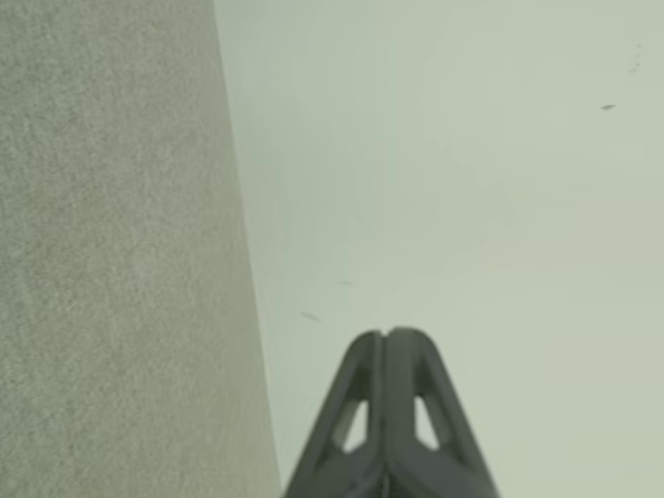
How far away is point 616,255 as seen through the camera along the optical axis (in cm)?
57.8

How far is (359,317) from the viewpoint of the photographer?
0.64 m

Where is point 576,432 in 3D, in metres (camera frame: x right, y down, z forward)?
(0.208, 0.156, 0.615)

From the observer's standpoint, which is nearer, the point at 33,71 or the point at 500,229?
the point at 33,71

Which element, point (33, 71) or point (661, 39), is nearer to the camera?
point (33, 71)

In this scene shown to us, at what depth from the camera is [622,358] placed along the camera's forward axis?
59.4 centimetres

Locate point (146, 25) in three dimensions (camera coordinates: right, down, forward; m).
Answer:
(-0.087, -0.104, 0.370)

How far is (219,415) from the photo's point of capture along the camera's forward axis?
0.44 m

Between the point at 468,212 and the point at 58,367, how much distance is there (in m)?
0.40

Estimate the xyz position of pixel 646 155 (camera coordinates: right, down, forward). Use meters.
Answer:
(0.236, -0.071, 0.560)

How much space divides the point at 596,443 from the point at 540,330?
0.375 feet

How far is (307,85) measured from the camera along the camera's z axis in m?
0.61

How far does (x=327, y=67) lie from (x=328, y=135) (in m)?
0.05

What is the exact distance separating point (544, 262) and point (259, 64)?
0.27m

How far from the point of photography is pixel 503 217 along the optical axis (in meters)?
0.59

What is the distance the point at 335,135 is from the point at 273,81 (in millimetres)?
63

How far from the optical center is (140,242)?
33.6cm

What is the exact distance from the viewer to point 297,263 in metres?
0.63

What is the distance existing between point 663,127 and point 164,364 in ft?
1.34

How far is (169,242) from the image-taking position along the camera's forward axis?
0.37 m
